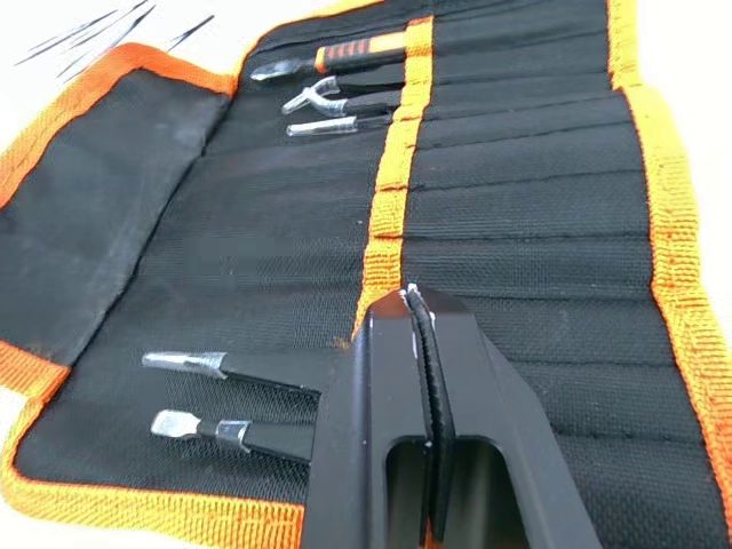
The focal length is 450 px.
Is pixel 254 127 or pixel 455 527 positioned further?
pixel 254 127

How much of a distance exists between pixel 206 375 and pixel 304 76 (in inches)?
5.28

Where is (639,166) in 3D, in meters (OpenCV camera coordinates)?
(0.070, -0.027, 0.114)

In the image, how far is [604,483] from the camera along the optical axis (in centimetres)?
7.8

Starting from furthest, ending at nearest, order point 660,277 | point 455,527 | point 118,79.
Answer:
point 118,79
point 660,277
point 455,527

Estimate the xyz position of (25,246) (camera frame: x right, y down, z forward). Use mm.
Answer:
(-110, -8, 143)

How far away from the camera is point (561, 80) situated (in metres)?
0.146

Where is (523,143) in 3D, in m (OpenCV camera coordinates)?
(0.047, -0.038, 0.132)

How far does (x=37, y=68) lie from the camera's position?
12.60 inches

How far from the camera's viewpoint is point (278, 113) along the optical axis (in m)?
0.186

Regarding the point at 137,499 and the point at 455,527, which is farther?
the point at 137,499

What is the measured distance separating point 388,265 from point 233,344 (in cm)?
4.6

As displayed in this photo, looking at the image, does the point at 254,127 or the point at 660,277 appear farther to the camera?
the point at 254,127

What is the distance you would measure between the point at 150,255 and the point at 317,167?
6.4 cm

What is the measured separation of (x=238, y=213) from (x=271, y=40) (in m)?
0.105

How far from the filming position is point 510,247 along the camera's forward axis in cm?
11.1

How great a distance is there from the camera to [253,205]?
15.0 centimetres

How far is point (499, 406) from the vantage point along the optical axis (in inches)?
2.42

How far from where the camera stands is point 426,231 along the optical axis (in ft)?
0.400

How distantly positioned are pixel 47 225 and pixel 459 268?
0.443ft

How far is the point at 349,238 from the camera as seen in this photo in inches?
5.08

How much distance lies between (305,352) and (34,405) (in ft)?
0.265

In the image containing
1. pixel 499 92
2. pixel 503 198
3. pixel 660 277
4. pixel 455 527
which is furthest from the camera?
pixel 499 92
